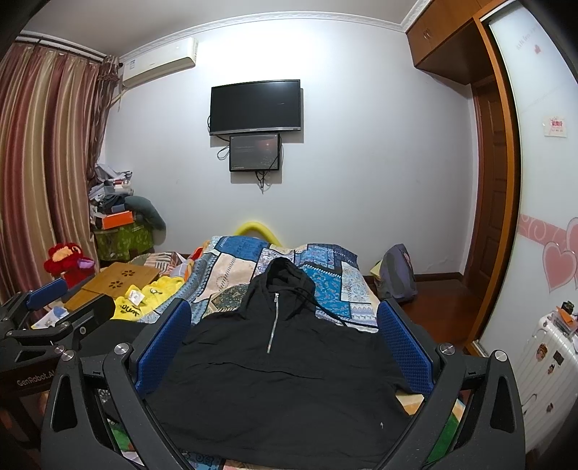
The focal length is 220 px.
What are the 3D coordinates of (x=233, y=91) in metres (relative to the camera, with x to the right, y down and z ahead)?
(-0.380, -1.140, 1.416)

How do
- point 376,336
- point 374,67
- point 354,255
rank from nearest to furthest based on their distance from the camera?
point 376,336, point 354,255, point 374,67

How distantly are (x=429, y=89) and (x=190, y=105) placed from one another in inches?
82.00

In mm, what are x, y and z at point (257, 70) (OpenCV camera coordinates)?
(-197, -1348, 1403)

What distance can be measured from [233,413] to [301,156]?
5.323 feet

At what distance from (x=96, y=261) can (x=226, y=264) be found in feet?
4.726

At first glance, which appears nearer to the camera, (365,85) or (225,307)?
(225,307)

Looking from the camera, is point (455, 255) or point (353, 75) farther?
point (455, 255)

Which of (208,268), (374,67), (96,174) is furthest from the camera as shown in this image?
(96,174)

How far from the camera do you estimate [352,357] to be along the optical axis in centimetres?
43.4

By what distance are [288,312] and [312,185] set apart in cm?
125.8

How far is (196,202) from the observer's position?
1766 mm

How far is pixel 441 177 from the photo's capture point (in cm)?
151.3

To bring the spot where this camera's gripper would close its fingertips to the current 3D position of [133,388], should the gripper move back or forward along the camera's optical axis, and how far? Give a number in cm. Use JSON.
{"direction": "back", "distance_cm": 8.3}

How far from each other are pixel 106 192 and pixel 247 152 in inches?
50.45

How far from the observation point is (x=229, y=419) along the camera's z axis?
242 millimetres

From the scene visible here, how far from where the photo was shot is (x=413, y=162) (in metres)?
1.510

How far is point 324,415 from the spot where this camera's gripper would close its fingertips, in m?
0.282

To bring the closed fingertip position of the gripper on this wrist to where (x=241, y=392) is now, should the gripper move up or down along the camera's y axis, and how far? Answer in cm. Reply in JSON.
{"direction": "down", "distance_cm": 22.2}

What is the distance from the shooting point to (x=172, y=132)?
5.248ft

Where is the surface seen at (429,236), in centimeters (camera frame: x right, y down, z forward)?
(131.9, -2.0, 167.6)

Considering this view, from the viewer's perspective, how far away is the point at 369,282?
1.804 meters

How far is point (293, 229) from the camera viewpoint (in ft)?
5.819

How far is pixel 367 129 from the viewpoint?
1481 mm

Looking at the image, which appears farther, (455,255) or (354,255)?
(455,255)

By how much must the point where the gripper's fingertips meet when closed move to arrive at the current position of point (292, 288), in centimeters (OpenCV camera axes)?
(2.8, 10.6, 49.7)

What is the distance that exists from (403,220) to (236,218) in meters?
1.393
